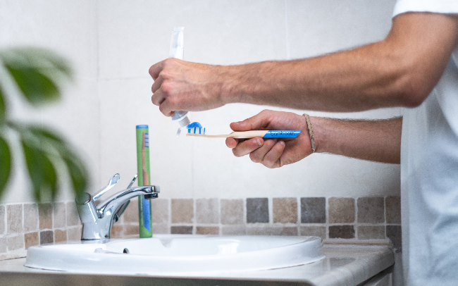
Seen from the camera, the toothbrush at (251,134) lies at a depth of 3.8 ft.
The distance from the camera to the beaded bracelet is 4.1 ft.
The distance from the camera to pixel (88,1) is 5.0 ft.
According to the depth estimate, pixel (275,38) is 4.7 ft from the camera.
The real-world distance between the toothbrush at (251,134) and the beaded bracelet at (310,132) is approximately 0.5 ft.
